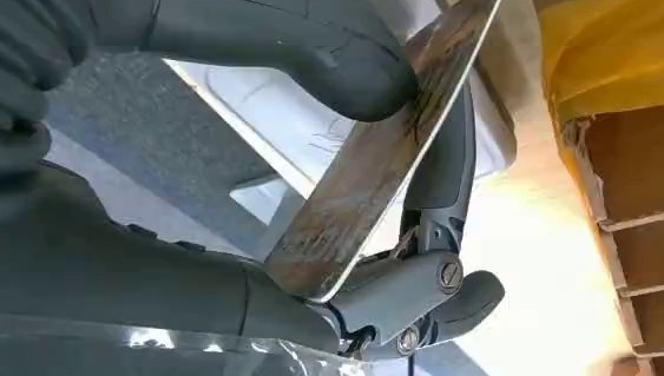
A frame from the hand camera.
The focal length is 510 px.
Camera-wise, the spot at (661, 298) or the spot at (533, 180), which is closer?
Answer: The spot at (661, 298).
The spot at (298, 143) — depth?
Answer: Looks like 0.203 m.
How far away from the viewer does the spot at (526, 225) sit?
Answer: Roughly 0.281 m.
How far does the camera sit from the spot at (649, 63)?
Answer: Around 0.122 m.
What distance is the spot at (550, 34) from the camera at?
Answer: The camera is 0.148 m from the spot at (550, 34).
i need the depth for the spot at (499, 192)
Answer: It's 0.258 m away.
